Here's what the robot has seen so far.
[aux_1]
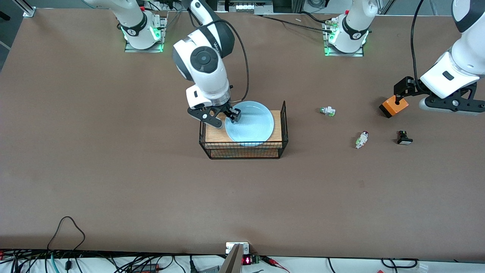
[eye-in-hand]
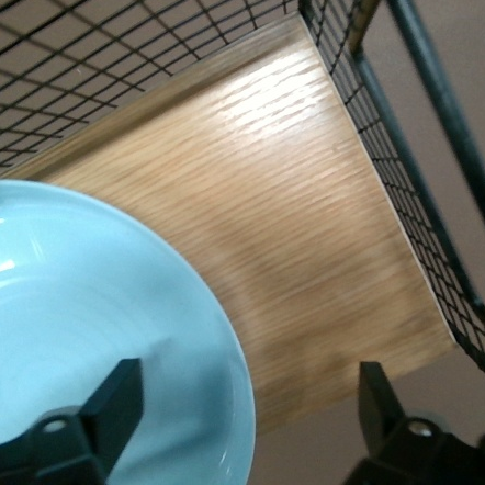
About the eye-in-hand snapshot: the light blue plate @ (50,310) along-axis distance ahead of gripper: 1.2 centimeters.
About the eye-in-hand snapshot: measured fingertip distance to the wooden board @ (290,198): 7.1 centimeters.
